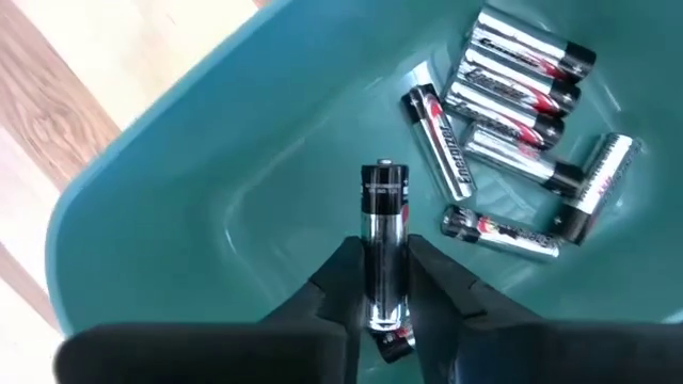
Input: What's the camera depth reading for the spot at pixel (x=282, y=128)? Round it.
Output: The depth is 6 in.
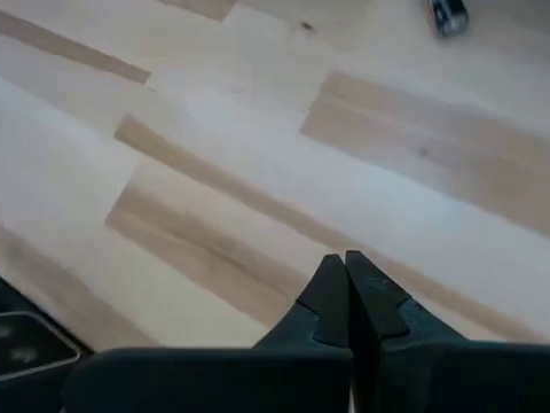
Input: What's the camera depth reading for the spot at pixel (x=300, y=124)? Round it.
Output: The depth is 7 in.
